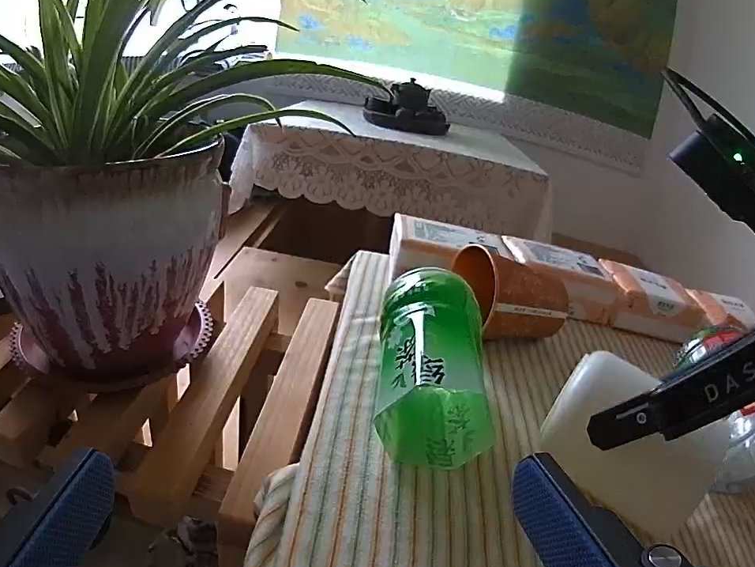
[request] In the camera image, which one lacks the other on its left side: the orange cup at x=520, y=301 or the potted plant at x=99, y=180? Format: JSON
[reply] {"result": "the potted plant"}
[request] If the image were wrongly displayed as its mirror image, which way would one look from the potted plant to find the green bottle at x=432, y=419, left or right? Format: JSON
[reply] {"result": "left"}
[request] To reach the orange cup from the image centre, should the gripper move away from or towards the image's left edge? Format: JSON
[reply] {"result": "away from"}
